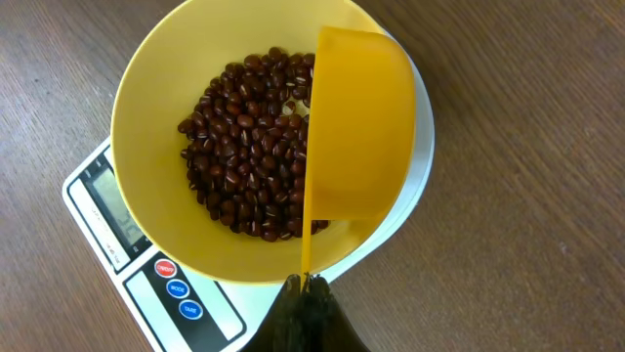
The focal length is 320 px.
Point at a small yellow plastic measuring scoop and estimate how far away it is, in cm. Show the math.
Location: (363, 108)
Edges: (308, 150), (410, 157)
Span in the image = sqrt((410 - 308)^2 + (157 - 150)^2) = 102 px
True span: about 3.2 cm
Depth = focal length * true span / span in the image = 320 * 3.2 / 102 = 10.0 cm
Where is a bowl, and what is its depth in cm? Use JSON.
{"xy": [213, 30], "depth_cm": 14.1}
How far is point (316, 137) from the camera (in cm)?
9.4
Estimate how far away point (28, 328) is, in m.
0.218
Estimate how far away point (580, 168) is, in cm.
18.1
